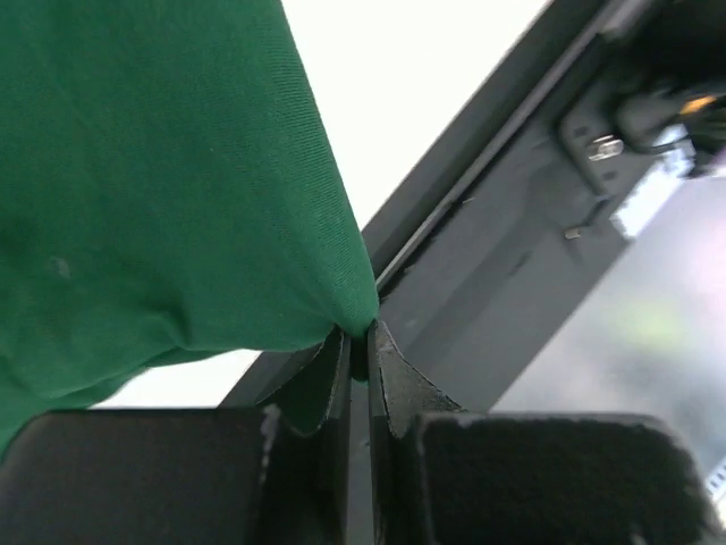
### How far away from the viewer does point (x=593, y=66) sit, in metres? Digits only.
0.264

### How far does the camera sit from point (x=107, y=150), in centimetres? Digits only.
17.0

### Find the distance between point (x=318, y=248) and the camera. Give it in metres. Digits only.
0.126

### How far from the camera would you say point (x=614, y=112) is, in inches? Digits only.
10.8

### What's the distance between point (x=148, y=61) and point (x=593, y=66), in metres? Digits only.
0.246

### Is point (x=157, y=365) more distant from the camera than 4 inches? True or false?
True.

